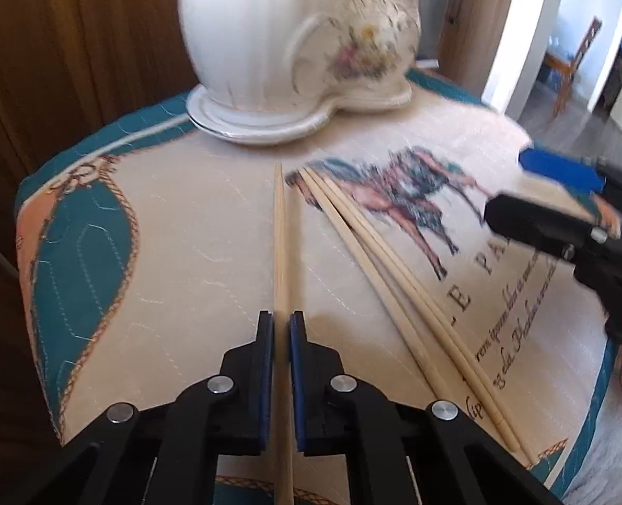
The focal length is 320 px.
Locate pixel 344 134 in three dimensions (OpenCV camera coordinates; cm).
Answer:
(2.5, -8.4, 21.9)

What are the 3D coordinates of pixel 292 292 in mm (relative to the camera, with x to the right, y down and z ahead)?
(-8, 18, 146)

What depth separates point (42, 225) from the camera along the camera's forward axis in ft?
0.473

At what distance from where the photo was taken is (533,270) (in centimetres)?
16.8

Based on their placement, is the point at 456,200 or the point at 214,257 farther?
the point at 456,200

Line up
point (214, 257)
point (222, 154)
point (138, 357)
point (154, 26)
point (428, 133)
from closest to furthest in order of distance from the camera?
point (138, 357), point (214, 257), point (222, 154), point (428, 133), point (154, 26)

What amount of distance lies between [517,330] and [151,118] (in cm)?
28.2

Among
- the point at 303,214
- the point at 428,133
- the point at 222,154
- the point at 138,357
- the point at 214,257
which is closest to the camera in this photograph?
the point at 138,357

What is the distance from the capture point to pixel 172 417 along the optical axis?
6.4 cm

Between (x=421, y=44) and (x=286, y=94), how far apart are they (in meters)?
0.686

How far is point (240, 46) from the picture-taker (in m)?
0.133

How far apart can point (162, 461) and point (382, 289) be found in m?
0.120

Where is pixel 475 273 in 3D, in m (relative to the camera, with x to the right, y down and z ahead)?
(0.092, 0.012, 0.163)

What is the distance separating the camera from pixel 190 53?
0.151m

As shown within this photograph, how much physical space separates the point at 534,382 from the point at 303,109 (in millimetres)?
207

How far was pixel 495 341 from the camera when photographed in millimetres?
140

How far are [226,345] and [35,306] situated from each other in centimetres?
10.7

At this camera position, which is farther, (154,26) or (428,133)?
(154,26)

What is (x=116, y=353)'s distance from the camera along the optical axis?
115 millimetres

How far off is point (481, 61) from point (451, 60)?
0.720ft

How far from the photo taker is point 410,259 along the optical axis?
164mm

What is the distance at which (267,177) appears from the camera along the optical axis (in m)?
0.188

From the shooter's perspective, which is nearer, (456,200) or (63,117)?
(456,200)
